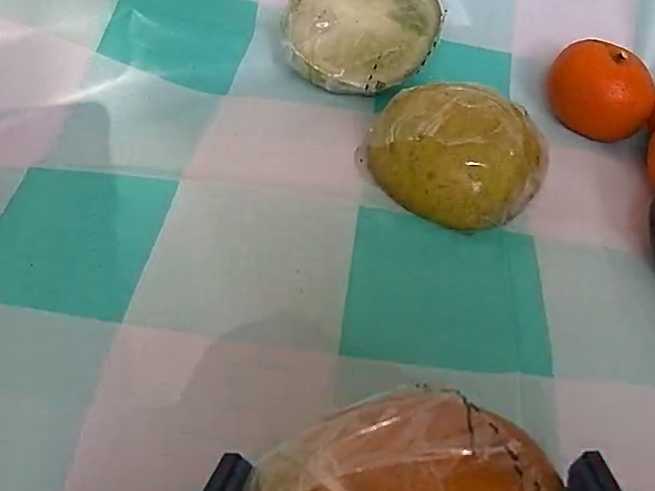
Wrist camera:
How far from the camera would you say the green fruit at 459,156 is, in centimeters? 18.4 cm
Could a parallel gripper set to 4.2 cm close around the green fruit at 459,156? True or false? false
